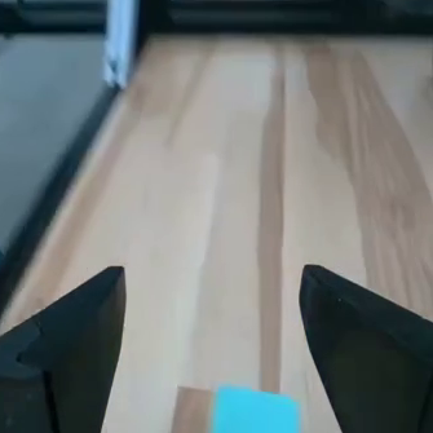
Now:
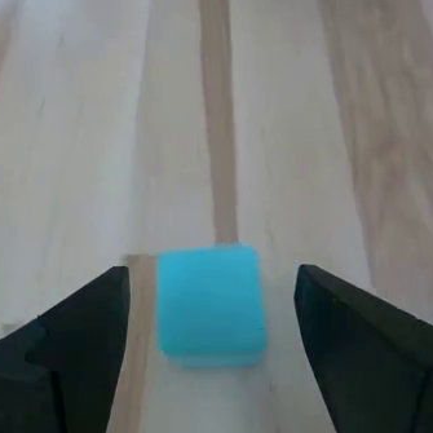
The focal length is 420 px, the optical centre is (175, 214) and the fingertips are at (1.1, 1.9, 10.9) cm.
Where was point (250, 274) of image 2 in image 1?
[289, 416]
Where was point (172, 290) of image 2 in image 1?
[223, 422]
